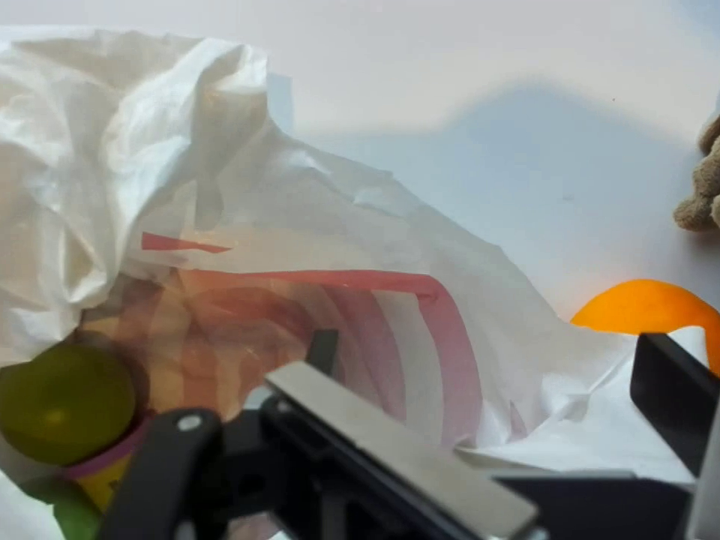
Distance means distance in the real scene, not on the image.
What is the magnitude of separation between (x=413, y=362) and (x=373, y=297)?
4.3 centimetres

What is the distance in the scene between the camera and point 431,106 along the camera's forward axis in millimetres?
289

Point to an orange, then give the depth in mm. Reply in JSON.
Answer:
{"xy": [641, 304], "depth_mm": 267}

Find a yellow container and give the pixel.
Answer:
(102,481)

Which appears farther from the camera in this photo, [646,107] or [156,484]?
[646,107]

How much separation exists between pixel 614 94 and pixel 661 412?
0.605 ft

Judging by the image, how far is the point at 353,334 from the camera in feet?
1.005

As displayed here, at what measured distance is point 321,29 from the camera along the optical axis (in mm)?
294

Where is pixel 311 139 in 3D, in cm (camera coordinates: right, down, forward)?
(-2.6, -7.2, 30.4)

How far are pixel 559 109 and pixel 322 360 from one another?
20.8 centimetres

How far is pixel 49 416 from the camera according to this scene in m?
0.265

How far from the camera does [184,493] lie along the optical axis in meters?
0.085

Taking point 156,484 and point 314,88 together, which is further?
point 314,88

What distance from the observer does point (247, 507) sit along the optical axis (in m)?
0.112

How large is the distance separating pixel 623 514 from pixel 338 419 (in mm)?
48

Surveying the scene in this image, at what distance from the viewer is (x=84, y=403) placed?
0.894 ft

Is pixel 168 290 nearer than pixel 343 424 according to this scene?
No

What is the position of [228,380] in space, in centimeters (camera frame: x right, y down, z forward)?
(-7.3, 6.1, 30.9)

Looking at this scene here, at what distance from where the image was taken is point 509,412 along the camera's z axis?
0.974 ft
